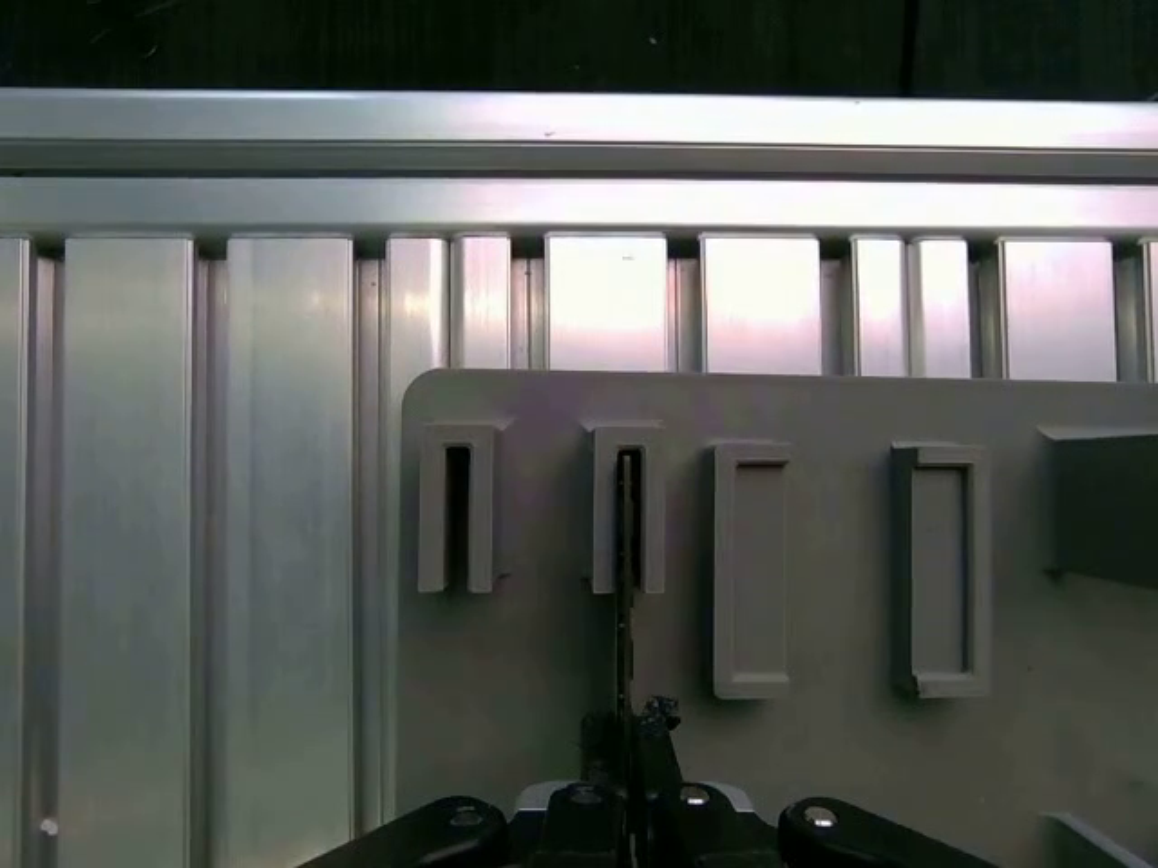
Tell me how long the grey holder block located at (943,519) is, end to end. 58 millimeters
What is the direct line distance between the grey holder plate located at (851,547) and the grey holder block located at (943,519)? 22 millimeters
